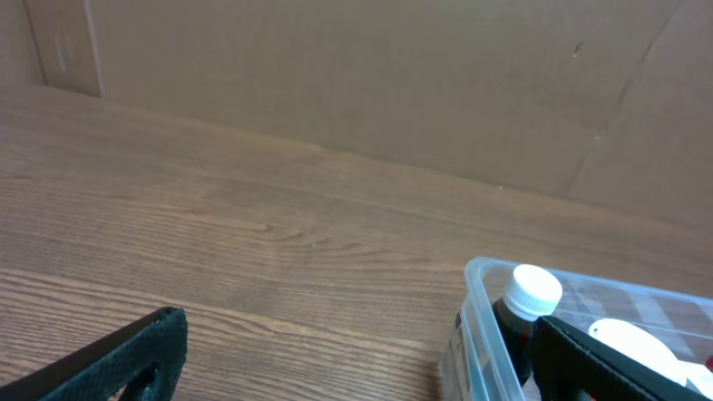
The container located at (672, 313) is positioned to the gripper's right.
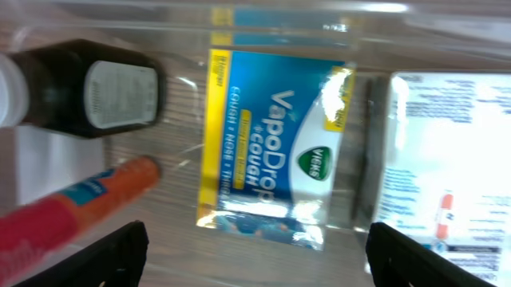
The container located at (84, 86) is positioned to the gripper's left.
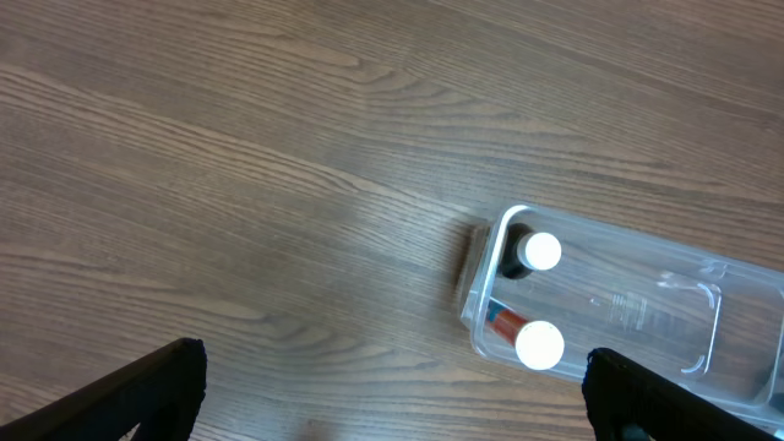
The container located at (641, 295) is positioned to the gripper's right.
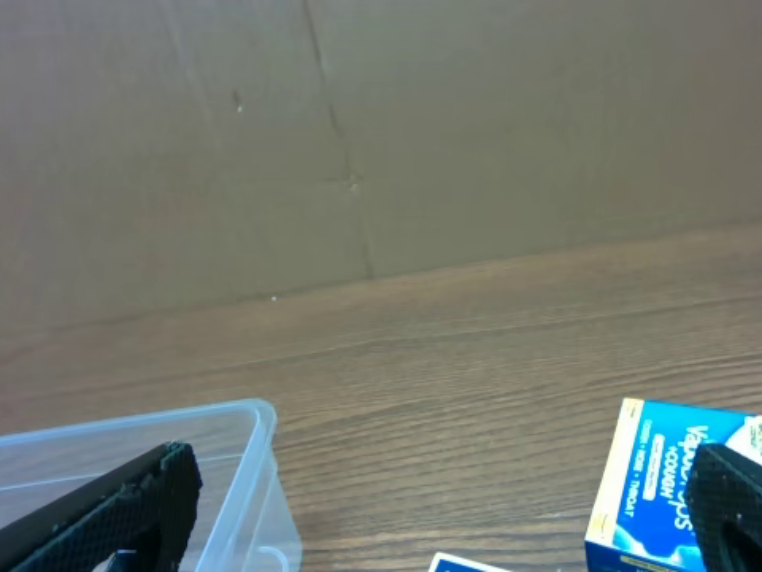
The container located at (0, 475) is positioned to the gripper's left.
